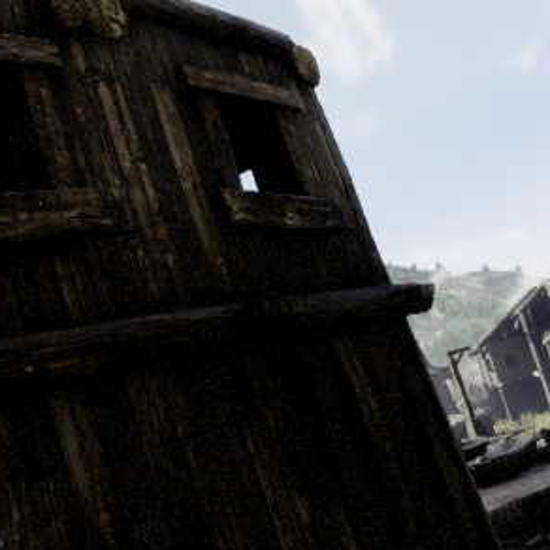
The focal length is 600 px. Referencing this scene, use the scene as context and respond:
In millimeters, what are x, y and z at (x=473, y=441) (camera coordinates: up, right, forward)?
(-6556, 7716, 23678)

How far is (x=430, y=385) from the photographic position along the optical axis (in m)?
5.58

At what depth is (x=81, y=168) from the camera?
400cm

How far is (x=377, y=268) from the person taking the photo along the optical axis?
5.75 metres

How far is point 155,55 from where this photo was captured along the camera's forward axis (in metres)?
4.90

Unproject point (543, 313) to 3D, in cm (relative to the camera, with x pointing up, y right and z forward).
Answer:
(-291, 1962, 4515)

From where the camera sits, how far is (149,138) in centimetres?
450

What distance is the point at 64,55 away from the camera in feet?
14.1

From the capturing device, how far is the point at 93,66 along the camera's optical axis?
441 centimetres

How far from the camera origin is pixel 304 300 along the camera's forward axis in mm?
4376

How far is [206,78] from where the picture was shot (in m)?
5.02

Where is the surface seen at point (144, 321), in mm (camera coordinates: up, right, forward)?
(-291, -824, 3711)
